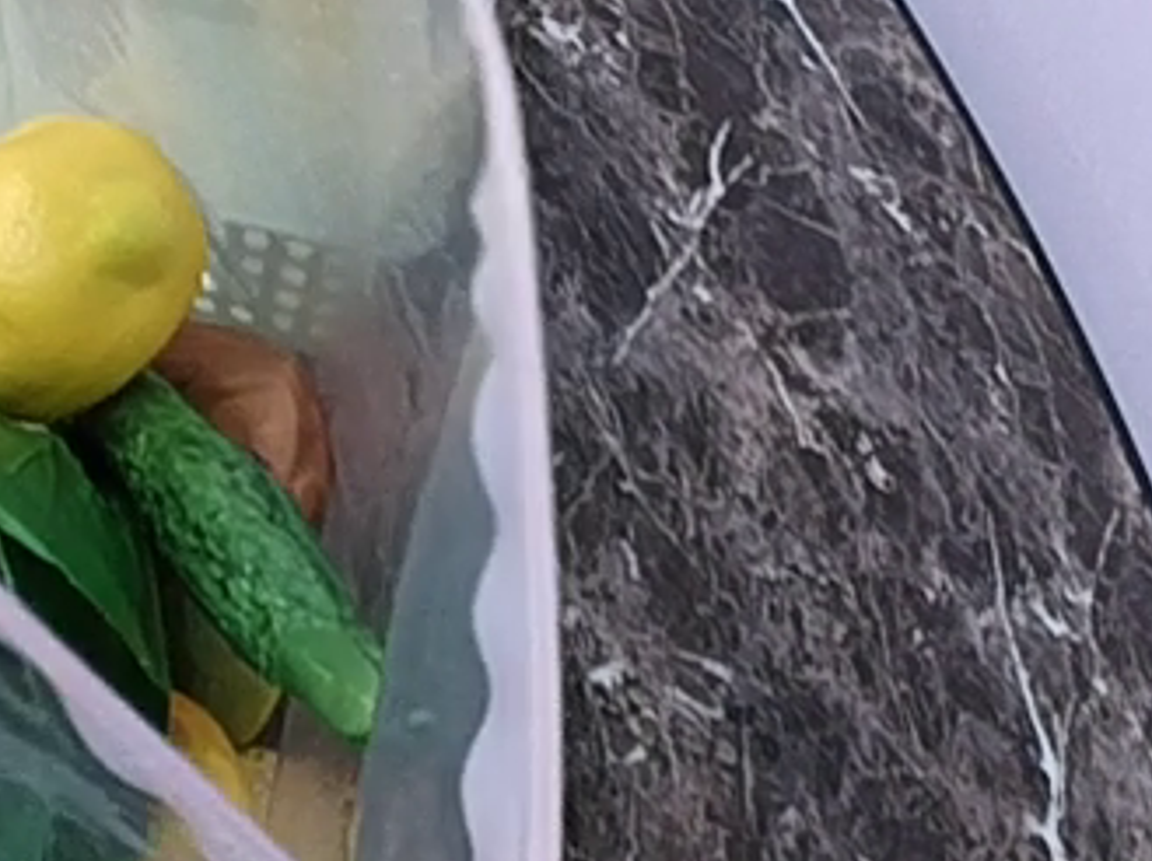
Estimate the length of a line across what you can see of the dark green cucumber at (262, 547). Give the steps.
True size: about 2.4 cm
Edges: (198, 597), (301, 518)
Apparent size = sqrt((301 - 198)^2 + (597 - 518)^2) = 130 px
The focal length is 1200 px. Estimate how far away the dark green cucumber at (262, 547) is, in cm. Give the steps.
Depth = focal length * true size / apparent size = 1200 * 2.4 / 130 = 22.2 cm
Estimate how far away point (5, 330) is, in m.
0.209
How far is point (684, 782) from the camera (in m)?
0.426
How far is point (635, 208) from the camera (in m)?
0.513
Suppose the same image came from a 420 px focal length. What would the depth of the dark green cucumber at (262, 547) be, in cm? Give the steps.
Depth = focal length * true size / apparent size = 420 * 2.4 / 130 = 7.8 cm
